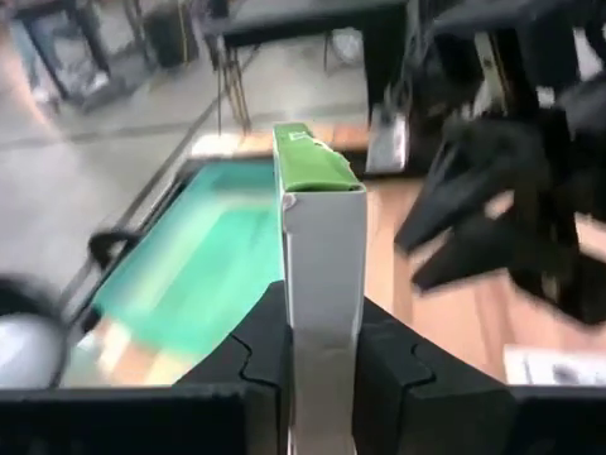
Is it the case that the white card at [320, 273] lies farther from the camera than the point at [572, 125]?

nope

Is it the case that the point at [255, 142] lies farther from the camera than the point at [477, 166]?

yep

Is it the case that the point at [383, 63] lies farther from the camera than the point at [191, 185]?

yep

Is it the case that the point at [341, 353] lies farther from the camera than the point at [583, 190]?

nope

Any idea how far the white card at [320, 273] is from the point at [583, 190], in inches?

about 7.3 inches

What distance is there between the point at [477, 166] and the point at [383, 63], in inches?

about 24.0 inches

